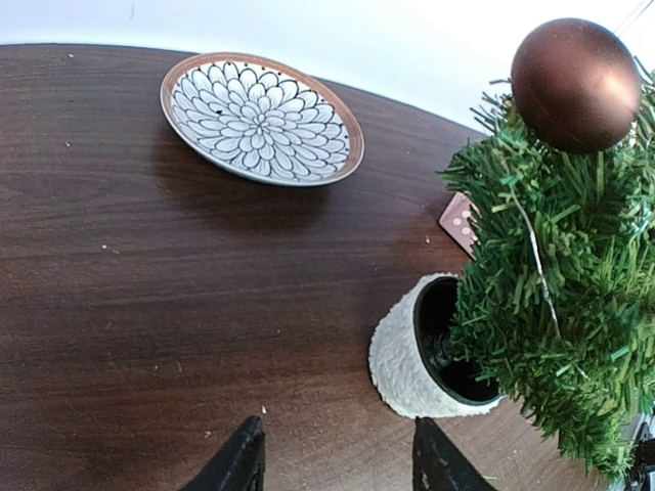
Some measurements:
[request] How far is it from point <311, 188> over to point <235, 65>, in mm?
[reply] roughly 172 millimetres
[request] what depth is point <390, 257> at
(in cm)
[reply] roughly 33 centimetres
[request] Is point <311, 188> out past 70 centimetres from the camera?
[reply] no
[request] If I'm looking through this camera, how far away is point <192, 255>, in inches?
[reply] roughly 9 inches
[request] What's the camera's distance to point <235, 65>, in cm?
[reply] roughly 33 centimetres
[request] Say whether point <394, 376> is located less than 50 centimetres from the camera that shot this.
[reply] yes
